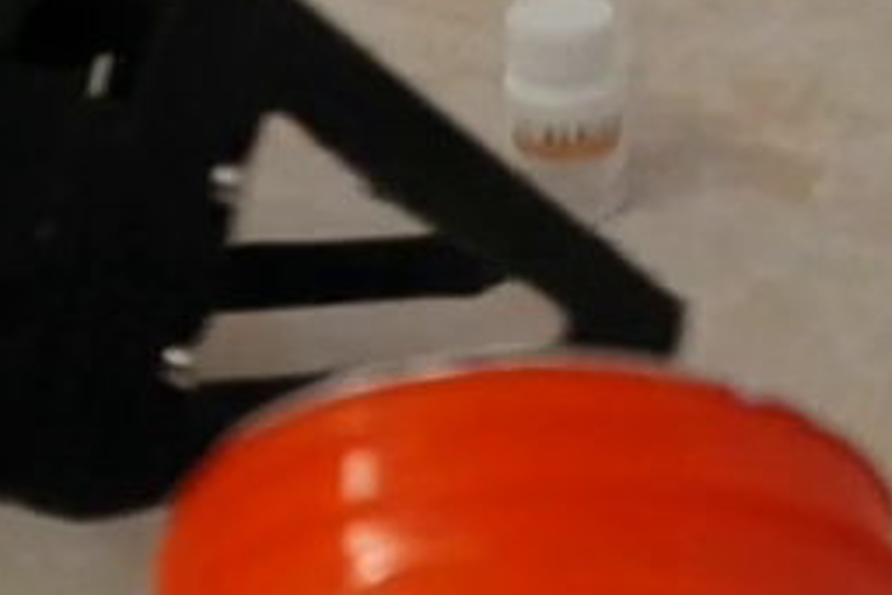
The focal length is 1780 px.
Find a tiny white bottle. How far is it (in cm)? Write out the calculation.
Pixel: (564, 85)
Edge pixels: (508, 103), (627, 103)
Span in the image = 627 - 508 = 119 px
Real span ≈ 3.2 cm
Depth = focal length * real span / span in the image = 1780 * 3.2 / 119 = 47.9 cm
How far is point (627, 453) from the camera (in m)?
0.08
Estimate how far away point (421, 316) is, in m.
0.45
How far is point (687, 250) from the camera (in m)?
0.47
